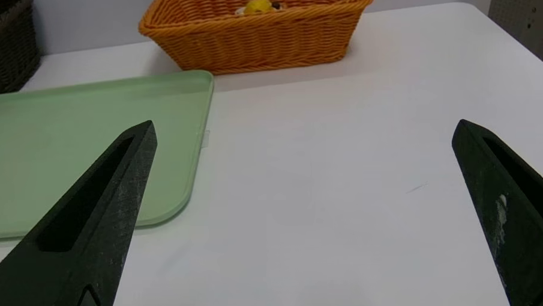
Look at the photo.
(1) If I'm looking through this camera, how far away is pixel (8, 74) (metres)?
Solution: 0.552 m.
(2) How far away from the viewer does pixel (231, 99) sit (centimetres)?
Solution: 47.3 cm.
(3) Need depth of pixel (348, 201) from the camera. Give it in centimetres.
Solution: 32.5 cm.
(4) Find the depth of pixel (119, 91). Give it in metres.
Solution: 0.525 m.
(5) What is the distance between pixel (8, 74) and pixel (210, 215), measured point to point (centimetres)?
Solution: 42.7 cm.
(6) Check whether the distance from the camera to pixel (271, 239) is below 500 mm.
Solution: Yes.
